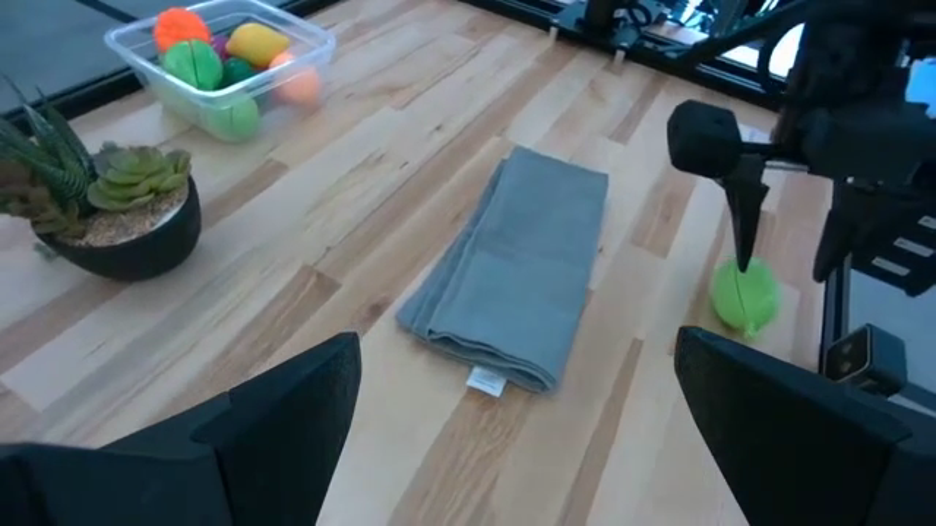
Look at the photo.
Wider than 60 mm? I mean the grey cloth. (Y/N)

Y

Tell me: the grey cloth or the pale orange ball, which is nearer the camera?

The grey cloth

